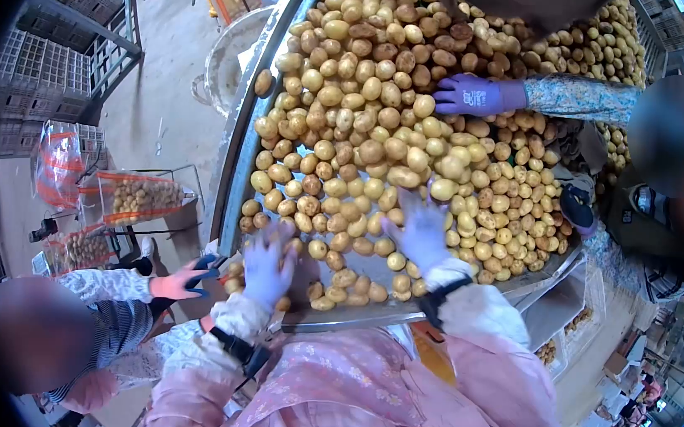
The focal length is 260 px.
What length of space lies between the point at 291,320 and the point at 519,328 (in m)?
0.452

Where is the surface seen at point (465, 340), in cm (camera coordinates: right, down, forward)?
(17.2, 18.1, 30.1)

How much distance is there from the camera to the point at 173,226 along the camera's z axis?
1203 mm

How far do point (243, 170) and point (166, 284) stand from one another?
1.055 feet

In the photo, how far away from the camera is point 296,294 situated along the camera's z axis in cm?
59.3

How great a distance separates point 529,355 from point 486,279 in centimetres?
30.6

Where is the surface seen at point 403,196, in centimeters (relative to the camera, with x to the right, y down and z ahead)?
(11.7, -3.3, 47.9)

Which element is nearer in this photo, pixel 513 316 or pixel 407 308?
pixel 513 316

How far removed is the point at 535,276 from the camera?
1.633 ft

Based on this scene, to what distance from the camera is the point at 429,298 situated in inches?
16.34

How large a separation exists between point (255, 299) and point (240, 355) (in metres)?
0.102

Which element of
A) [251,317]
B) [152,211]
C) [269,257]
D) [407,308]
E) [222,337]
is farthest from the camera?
[152,211]

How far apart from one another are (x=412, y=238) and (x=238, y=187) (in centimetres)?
36.8

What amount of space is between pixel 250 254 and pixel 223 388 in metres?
0.242

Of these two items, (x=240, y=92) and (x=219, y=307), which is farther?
(x=240, y=92)

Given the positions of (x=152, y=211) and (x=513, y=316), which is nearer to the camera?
(x=513, y=316)

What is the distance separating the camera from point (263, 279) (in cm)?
41.7

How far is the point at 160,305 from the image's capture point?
0.769 metres

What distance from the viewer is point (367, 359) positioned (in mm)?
322

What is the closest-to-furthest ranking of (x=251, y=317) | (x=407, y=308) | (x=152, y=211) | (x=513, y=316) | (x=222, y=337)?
(x=513, y=316) < (x=222, y=337) < (x=251, y=317) < (x=407, y=308) < (x=152, y=211)

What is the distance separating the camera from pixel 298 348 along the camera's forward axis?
1.308 ft

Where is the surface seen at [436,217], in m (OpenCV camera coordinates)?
(0.184, 0.008, 0.476)

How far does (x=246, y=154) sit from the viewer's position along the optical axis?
0.496m
